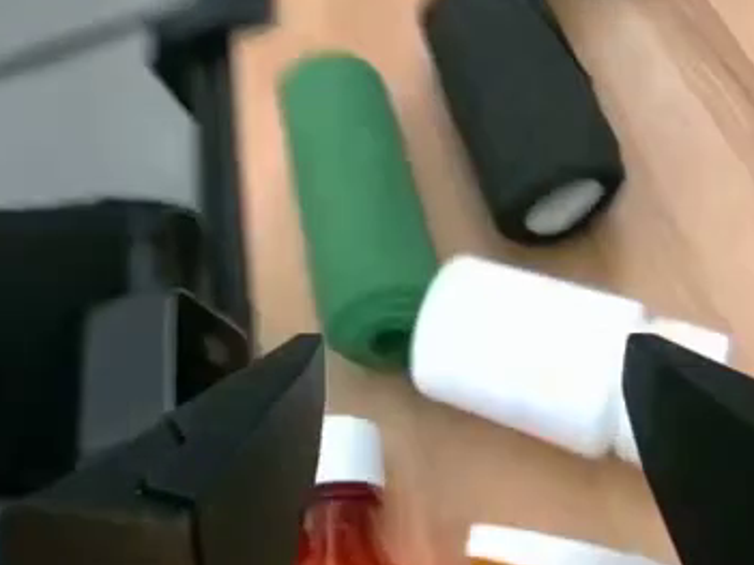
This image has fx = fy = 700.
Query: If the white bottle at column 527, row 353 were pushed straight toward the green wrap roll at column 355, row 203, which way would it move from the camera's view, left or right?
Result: left
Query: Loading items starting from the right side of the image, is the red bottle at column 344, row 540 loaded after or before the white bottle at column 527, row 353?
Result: after
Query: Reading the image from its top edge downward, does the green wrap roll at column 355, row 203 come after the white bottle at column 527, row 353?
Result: no
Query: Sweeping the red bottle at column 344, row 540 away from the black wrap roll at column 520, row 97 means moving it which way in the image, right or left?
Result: left
